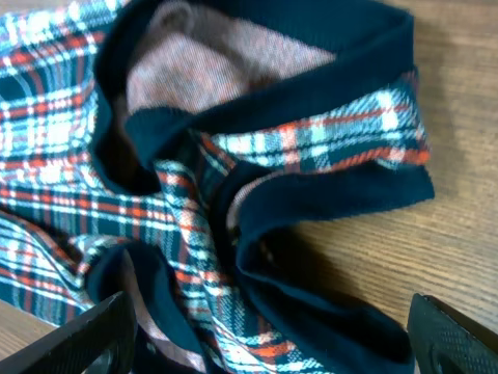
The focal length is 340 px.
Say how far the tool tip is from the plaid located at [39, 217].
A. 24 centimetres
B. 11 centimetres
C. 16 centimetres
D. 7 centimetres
A.
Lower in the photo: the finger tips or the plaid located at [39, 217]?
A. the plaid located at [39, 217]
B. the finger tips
B.
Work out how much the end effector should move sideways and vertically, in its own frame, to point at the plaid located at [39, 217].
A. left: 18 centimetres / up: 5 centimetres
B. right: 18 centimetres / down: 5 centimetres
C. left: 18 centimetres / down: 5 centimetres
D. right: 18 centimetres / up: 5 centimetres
C.
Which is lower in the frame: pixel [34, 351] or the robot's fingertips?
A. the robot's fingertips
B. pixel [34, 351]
B.
